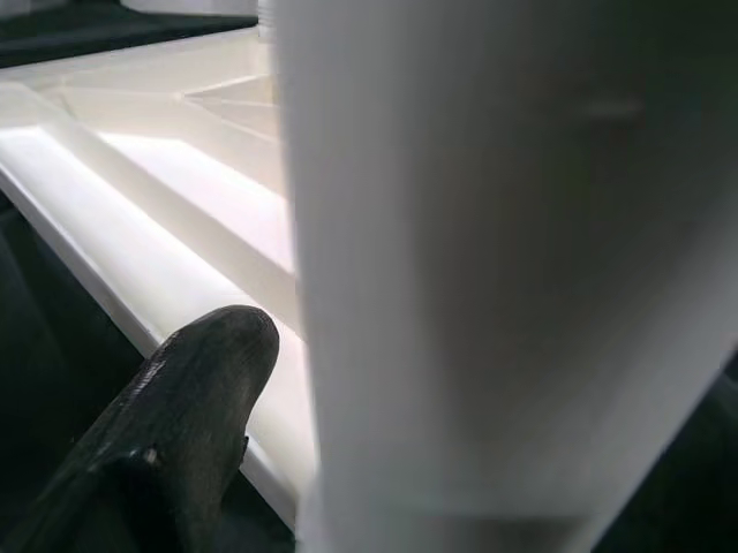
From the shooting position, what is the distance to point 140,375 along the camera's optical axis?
8.0 cm

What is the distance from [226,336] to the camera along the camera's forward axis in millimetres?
75

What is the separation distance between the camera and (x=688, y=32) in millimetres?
94

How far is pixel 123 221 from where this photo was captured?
0.20 m

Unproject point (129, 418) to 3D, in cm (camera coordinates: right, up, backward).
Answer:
(-3.1, -1.9, -5.9)

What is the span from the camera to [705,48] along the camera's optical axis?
0.316 ft

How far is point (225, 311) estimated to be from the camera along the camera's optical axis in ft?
0.29

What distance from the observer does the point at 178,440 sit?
0.07m

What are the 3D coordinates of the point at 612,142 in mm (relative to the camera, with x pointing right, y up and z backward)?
(53, 28, -99)

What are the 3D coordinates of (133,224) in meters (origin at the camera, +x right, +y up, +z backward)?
(-0.102, 0.021, -0.199)

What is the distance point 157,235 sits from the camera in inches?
7.42

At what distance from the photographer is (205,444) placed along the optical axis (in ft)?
0.25

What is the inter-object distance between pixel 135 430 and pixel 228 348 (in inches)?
0.77
